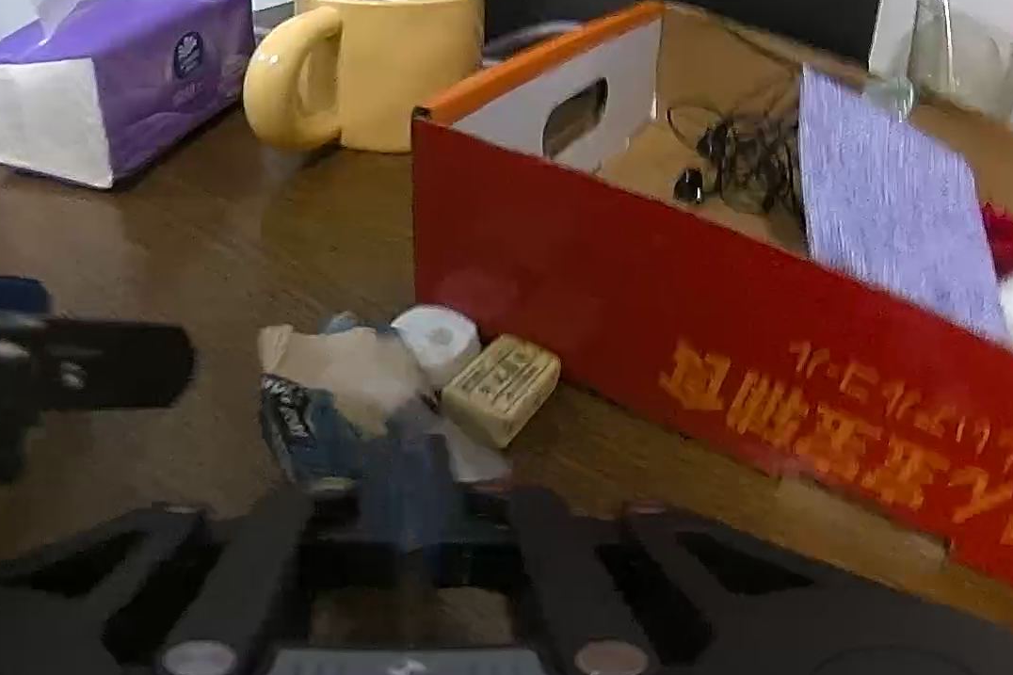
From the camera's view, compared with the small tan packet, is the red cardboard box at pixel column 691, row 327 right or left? Right
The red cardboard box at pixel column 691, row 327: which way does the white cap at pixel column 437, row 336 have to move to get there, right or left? Right
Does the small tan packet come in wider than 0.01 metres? Yes
